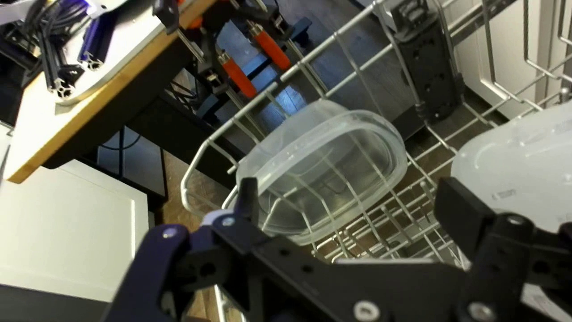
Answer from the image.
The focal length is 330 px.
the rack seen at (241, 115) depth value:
31.4 cm
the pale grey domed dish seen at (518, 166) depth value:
24.9 cm
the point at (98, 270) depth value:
105.5 cm
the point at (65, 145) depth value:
50.6 cm
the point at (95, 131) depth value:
51.5 cm
